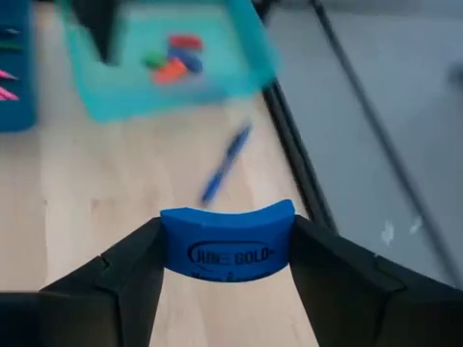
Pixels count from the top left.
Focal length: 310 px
### Is the blue eraser seen at (x=228, y=244) inside 3 cm of the manipulator's finger tips? Return JSON.
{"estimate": true}

